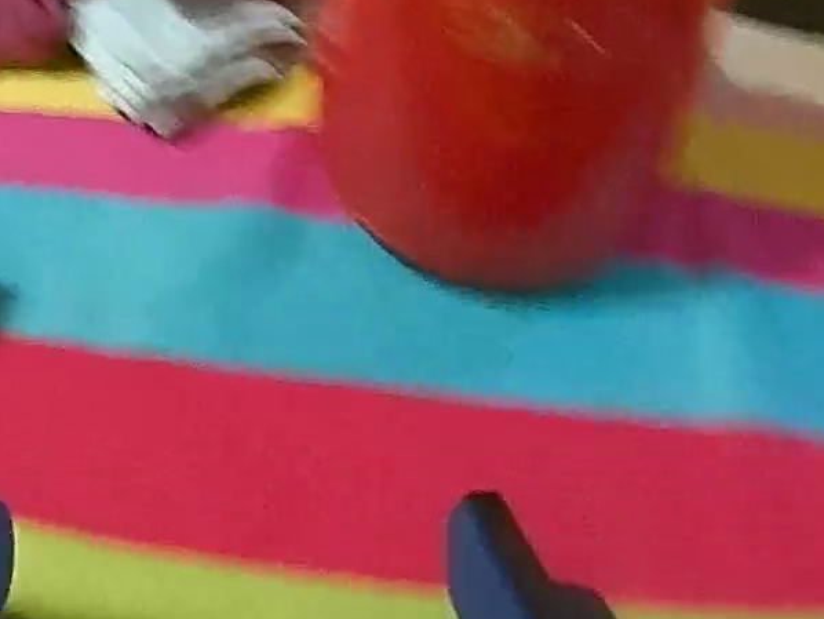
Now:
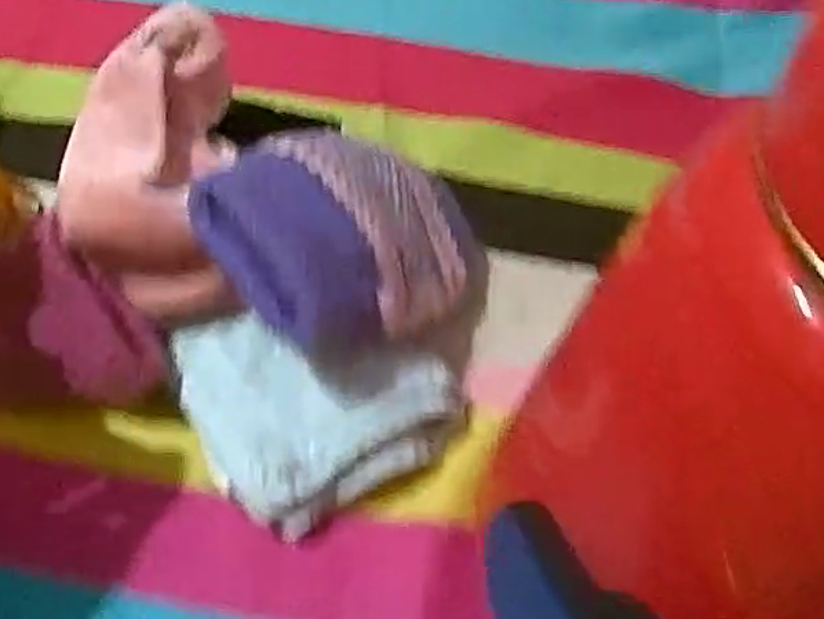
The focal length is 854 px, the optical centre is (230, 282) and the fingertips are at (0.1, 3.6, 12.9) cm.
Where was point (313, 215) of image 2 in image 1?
out of view
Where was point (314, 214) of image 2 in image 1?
out of view
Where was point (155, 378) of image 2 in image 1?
[57, 32]
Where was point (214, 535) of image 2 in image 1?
[103, 140]
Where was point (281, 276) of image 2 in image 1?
out of view
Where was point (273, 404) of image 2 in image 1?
[141, 32]
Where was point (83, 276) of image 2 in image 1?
out of view
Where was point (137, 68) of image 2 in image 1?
out of view
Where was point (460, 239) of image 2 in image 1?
out of view
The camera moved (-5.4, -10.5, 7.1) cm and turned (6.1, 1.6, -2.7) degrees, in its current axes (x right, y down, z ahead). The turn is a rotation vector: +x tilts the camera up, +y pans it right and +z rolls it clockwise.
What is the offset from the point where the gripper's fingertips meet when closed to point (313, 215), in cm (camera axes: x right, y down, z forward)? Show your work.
In image 1: out of view, so can't triangulate
Depth ≈ 25.9 cm
Right of the camera = (x - centre x) * depth / focal length = (313 - 230) * 25.9 / 854 = 2.5 cm
Down from the camera = (y - centre y) * depth / focal length = (215 - 282) * 25.9 / 854 = -2.0 cm
Offset = (right, down, depth) - fingertips = (2.5, -2.0, 25.9) - (0.1, 3.6, 12.9) = (2.4, -5.6, 13.0) cm
Between the fingers? no
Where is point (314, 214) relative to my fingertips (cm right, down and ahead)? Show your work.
In image 1: out of view, so can't triangulate
Depth ≈ 26.0 cm
Right of the camera = (x - centre x) * depth / focal length = (314 - 230) * 26.0 / 854 = 2.6 cm
Down from the camera = (y - centre y) * depth / focal length = (214 - 282) * 26.0 / 854 = -2.1 cm
Offset = (right, down, depth) - fingertips = (2.6, -2.1, 26.0) - (0.1, 3.6, 12.9) = (2.5, -5.7, 13.1) cm
Between the fingers? no
